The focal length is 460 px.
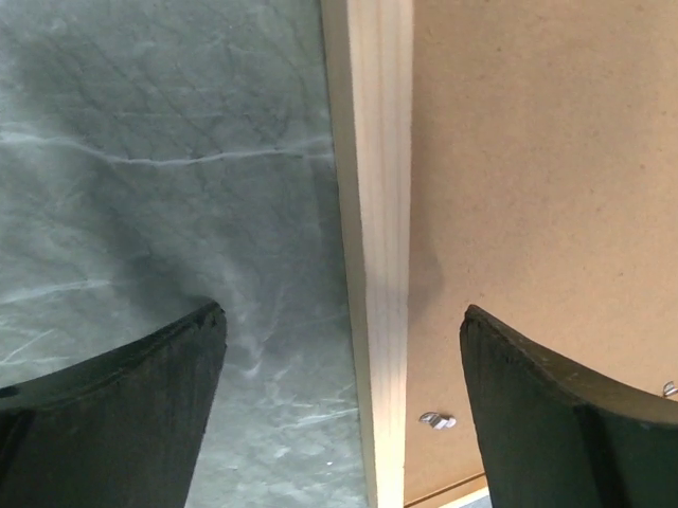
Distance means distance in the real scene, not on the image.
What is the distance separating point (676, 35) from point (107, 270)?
18.3 cm

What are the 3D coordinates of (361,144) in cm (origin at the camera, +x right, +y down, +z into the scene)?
(0.6, -2.8, 11.7)

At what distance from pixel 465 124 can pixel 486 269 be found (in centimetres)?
6.3

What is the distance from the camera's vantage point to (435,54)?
0.379 feet

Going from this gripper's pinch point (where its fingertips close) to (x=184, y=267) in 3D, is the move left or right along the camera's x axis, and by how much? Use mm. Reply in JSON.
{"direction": "left", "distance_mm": 47}

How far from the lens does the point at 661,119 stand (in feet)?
0.50

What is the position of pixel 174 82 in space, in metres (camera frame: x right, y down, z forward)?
(-0.039, -0.040, 0.109)

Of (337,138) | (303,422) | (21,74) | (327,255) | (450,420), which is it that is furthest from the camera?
(450,420)

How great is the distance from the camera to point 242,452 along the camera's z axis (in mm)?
209

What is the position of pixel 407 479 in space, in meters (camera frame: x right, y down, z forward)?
(0.039, 0.129, 0.258)

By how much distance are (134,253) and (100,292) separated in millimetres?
17

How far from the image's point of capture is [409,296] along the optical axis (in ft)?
0.55

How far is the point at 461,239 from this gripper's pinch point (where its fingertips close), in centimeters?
4.9

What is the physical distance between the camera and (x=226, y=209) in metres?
0.13

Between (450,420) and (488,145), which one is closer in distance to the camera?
(488,145)

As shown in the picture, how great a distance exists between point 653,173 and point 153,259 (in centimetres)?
18.0

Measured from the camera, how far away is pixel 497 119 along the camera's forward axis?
132 mm

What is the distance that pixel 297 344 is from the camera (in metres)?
0.18

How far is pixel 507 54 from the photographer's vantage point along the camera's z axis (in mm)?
121

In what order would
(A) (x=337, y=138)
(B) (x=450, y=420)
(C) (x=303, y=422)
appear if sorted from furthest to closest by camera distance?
(B) (x=450, y=420) → (C) (x=303, y=422) → (A) (x=337, y=138)

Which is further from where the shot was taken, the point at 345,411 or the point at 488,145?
the point at 345,411

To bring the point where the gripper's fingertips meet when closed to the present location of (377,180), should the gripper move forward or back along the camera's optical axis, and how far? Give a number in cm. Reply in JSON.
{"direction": "back", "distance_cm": 2.4}

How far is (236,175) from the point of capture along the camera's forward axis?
128 mm

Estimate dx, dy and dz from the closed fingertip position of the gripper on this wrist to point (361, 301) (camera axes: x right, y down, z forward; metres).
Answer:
(0.007, -0.003, 0.004)

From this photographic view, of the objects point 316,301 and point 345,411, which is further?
point 345,411

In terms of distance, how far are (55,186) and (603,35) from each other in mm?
152

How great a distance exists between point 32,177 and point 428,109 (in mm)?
101
